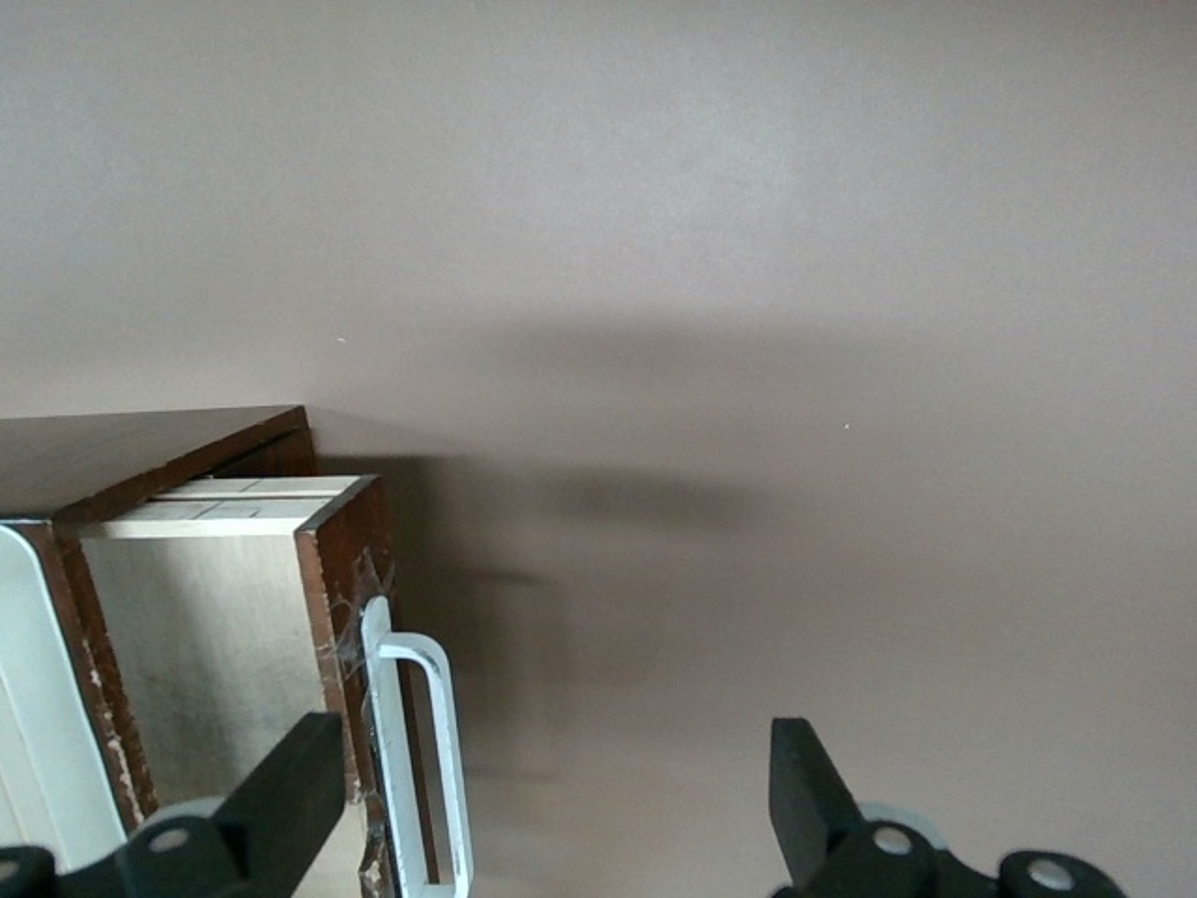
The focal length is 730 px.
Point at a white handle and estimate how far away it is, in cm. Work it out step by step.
Location: (384, 646)
Endpoints: (381, 752), (459, 741)
Span in pixels = sqrt((459 - 381)**2 + (752 - 741)**2) = 79 px
Real span ~ 3.9 cm
Distance from the camera = focal length * real span / span in pixels = 730 * 3.9 / 79 = 36.0 cm
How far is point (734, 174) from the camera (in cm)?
42.1
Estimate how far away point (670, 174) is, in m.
0.42
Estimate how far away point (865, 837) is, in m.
0.11
